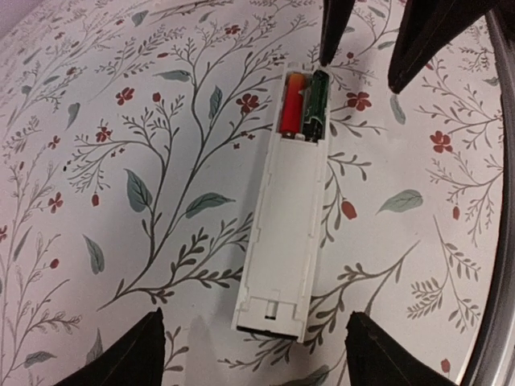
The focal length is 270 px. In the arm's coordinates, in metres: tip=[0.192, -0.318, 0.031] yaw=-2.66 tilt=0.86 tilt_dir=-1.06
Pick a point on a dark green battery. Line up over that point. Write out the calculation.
Dark green battery: pixel (314, 126)
Going straight down, the gripper lands at: (256, 326)
Error right in the image ≈ 0.029 m
Error up in the image ≈ 0.092 m
Image right, in the arm's axes = (cos(yaw), sin(yaw)) = (cos(-2.66), sin(-2.66)) = (-0.886, -0.463)
Image up, in the arm's axes = (-sin(yaw), cos(yaw)) = (0.463, -0.886)
Move = error right × image right + error up × image up = 0.029 × (-0.886, -0.463) + 0.092 × (0.463, -0.886) = (0.017, -0.095) m
Target = tip + move = (0.192, -0.318) + (0.017, -0.095) = (0.209, -0.413) m
Distance to move = √(0.017² + (-0.095)²) = 0.097 m
Lined up before moving (within 0.02 m)? 0.097 ≥ 0.02, so no
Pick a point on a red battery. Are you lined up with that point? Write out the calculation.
Red battery: pixel (292, 110)
Going straight down, the gripper lands at: (256, 326)
Error right in the image ≈ 0.019 m
Error up in the image ≈ 0.103 m
Image right, in the arm's axes = (cos(yaw), sin(yaw)) = (cos(-2.66), sin(-2.66)) = (-0.886, -0.463)
Image up, in the arm's axes = (-sin(yaw), cos(yaw)) = (0.463, -0.886)
Move = error right × image right + error up × image up = 0.019 × (-0.886, -0.463) + 0.103 × (0.463, -0.886) = (0.031, -0.100) m
Target = tip + move = (0.192, -0.318) + (0.031, -0.100) = (0.223, -0.418) m
Distance to move = √(0.031² + (-0.100)²) = 0.105 m
Lined up (within 0.02 m)? 0.105 ≥ 0.02, so no
